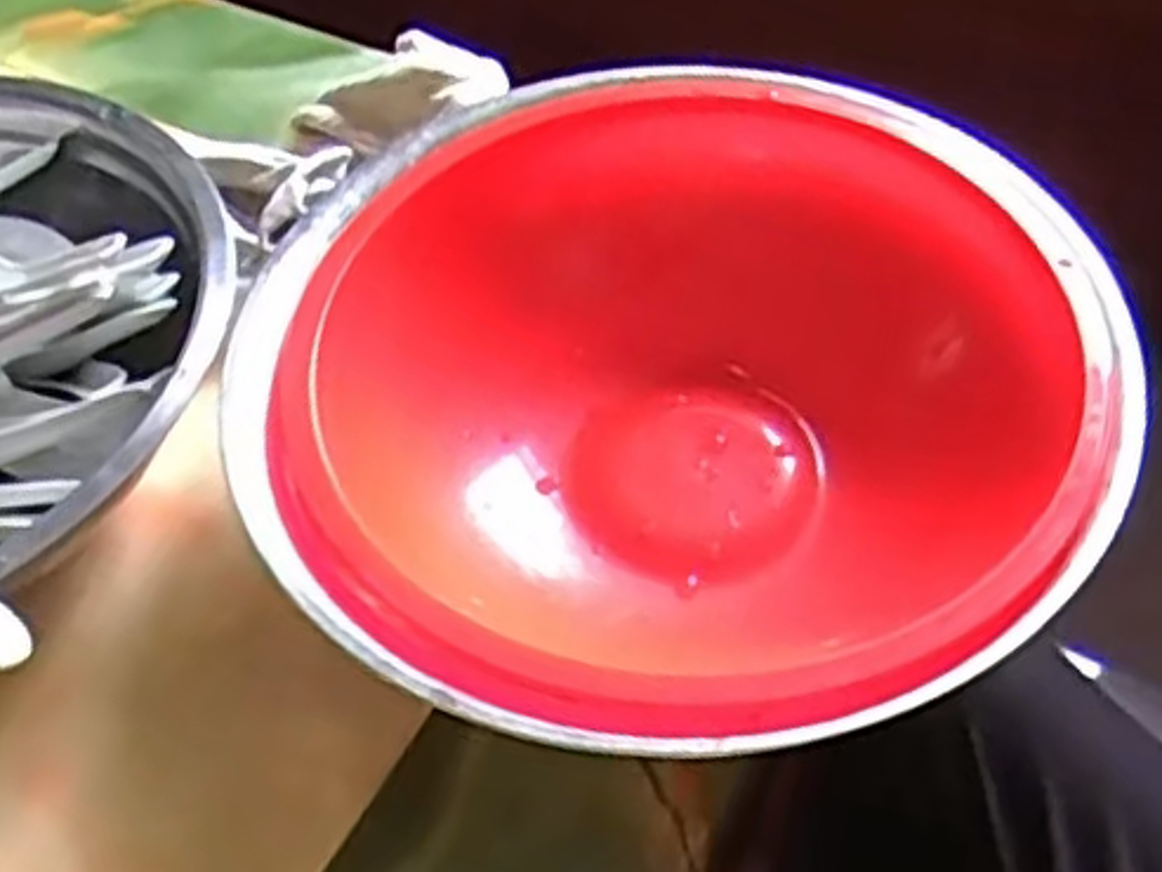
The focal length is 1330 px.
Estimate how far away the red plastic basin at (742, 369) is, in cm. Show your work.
Endpoints: (220, 410), (1148, 410)
True span ≈ 30.9 cm
Span in the image = 1148 − 220 = 928 px
Depth = focal length × true span ÷ span in the image = 1330 × 30.9 ÷ 928 = 44.3 cm
